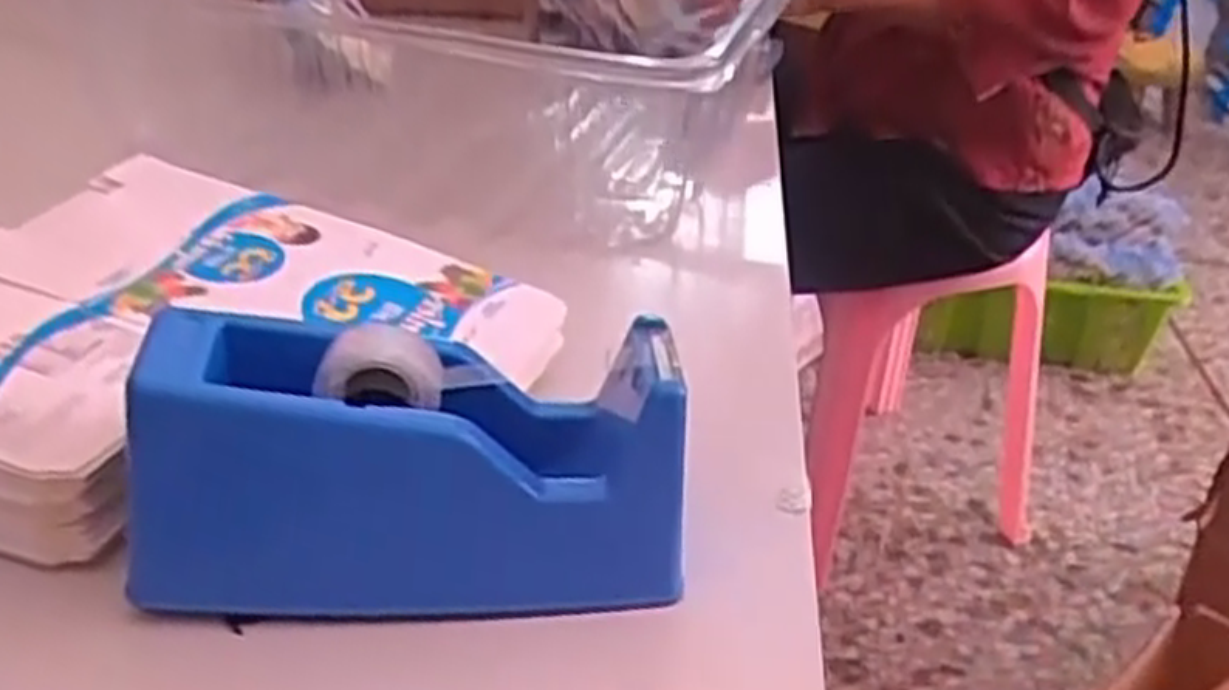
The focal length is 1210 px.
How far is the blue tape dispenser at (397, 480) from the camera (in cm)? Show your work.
Opposite edges: (128, 452), (683, 466)
Real span ≈ 21.1 cm
Apparent span = √((683 − 128)² + (466 − 452)²) = 555 px
Depth = focal length × real span ÷ apparent span = 1210 × 21.1 ÷ 555 = 46.0 cm
